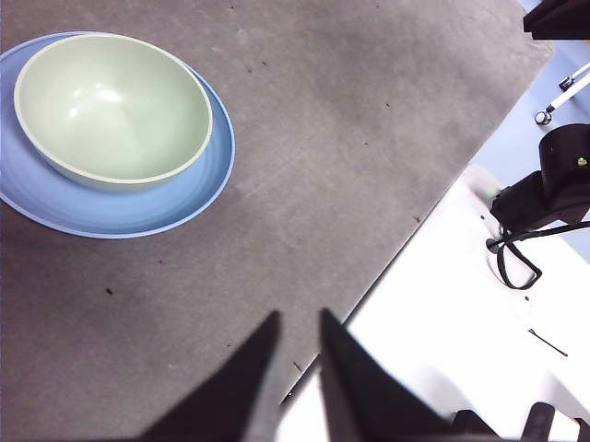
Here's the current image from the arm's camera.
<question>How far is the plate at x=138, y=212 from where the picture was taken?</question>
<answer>About 336 mm.</answer>
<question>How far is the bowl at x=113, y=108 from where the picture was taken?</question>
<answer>About 368 mm.</answer>
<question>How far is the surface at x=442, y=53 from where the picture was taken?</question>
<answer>About 637 mm.</answer>
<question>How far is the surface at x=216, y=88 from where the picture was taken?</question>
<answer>About 433 mm.</answer>
